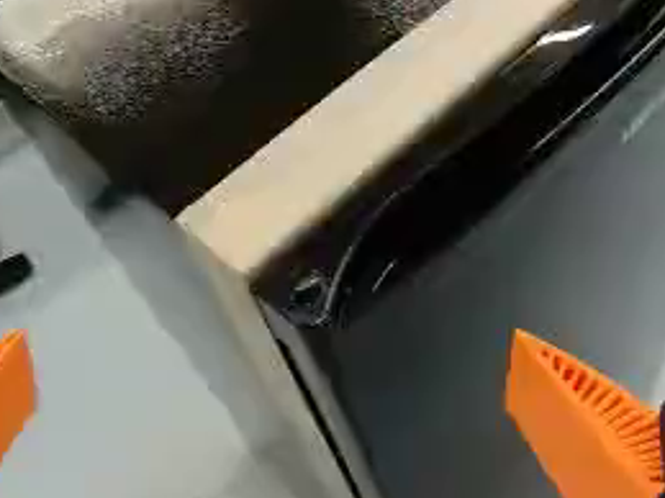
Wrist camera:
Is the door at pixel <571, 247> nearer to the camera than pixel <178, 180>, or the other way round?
pixel <178, 180>
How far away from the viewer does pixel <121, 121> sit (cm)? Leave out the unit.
31.2
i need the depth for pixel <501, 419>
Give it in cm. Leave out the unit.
41.5
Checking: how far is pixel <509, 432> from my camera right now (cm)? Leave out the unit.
44.3
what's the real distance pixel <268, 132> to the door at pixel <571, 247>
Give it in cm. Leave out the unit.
17.8
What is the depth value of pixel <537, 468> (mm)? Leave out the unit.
569
